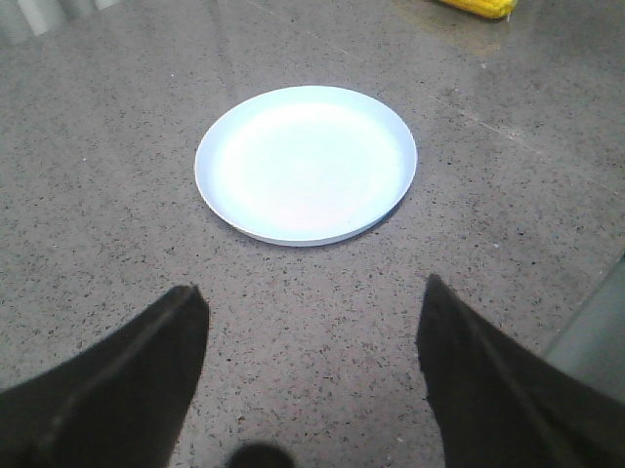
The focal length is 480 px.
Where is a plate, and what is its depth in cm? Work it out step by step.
Location: (303, 166)
Opposite edges: (195, 176), (417, 156)
Apparent span = √((417 − 195)² + (176 − 156)²) = 223 px
Actual span ≈ 18.0 cm
Depth = focal length × actual span / apparent span = 480 × 18.0 / 223 = 38.7 cm
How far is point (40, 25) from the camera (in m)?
0.597
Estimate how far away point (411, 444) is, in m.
0.268
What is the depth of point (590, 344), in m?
0.299
